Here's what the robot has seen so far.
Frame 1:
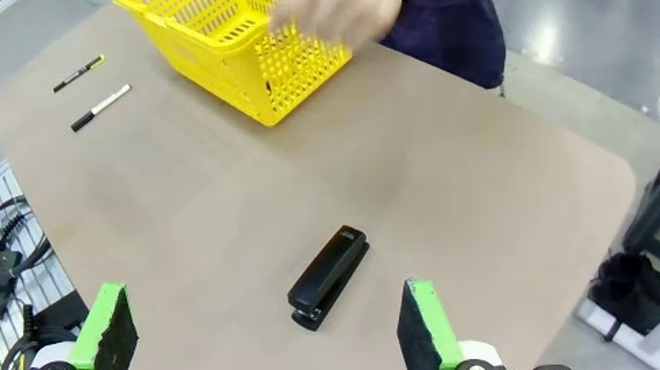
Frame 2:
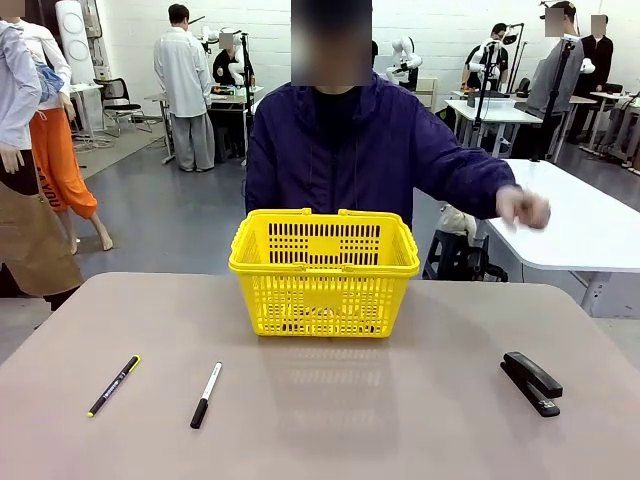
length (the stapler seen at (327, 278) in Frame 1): 0.120 m
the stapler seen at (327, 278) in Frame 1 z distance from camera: 0.500 m
